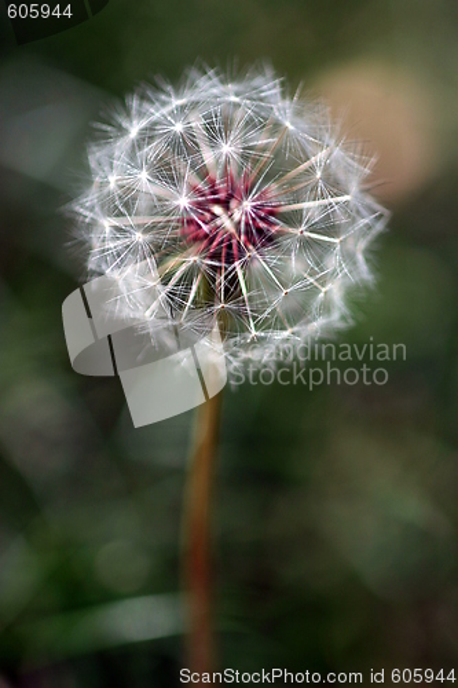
> how wide the dandelion clock sphere is?
Looks like 4 centimeters.
> Looking at the pink center of seed head, how wide is it?
1 centimeter or so.
